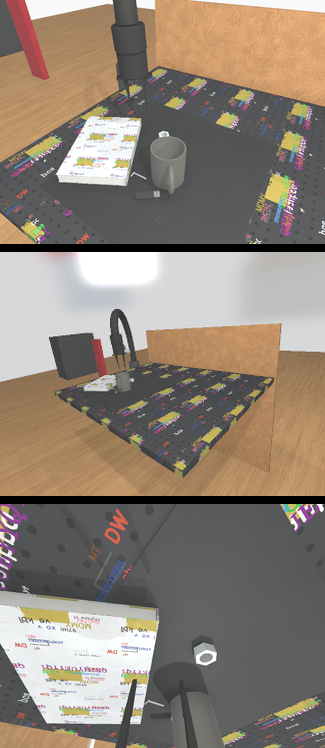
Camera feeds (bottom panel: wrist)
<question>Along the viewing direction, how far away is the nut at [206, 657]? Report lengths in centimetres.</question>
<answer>21.1 centimetres</answer>
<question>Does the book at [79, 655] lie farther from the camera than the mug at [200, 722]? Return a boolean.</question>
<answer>False</answer>
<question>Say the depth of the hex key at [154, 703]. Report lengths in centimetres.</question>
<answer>27.8 centimetres</answer>
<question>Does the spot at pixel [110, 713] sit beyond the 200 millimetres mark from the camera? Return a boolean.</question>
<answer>True</answer>
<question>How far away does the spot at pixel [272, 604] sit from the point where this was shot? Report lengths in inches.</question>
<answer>6.9 inches</answer>
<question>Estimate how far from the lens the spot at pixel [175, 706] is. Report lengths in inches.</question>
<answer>10.4 inches</answer>
